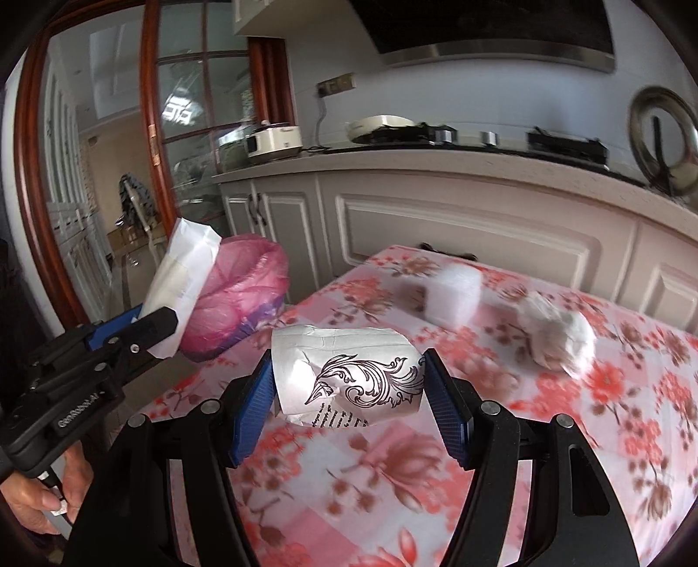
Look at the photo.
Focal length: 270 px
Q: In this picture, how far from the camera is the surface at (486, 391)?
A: It's 233 mm away.
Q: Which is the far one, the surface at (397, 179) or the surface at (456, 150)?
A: The surface at (397, 179) is more distant.
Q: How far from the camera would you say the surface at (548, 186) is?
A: Estimated at 314 mm.
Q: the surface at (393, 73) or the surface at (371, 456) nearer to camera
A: The surface at (371, 456), it seems.
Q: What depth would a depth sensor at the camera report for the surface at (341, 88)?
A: 1087 mm or so.
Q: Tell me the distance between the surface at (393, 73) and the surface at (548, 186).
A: I'd say 968 mm.
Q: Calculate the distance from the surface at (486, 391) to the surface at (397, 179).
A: Somewhere around 449 mm.
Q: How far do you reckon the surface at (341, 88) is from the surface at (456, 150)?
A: They're about 1046 mm apart.
